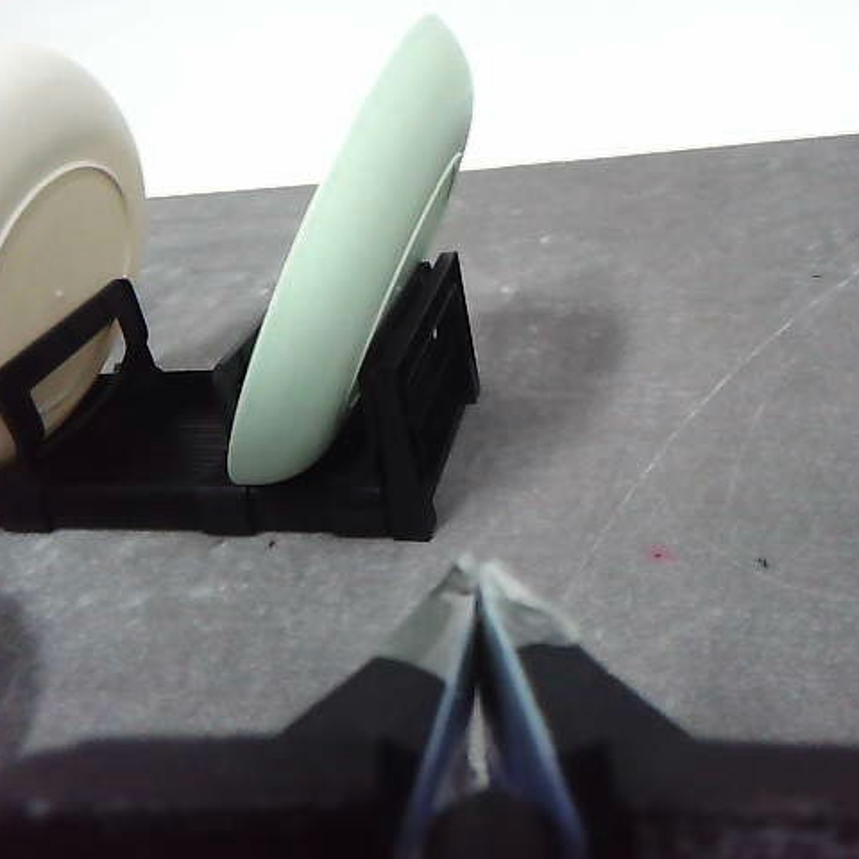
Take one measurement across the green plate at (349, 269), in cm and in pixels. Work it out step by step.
Real size ≈ 17.6 cm
Opposite edges: (239, 483), (461, 45)
Size in pixels = √((461 - 239)² + (483 - 45)²) = 491 px
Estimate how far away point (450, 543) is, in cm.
32.4
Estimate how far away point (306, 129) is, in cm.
75.9
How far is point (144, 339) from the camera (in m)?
0.430
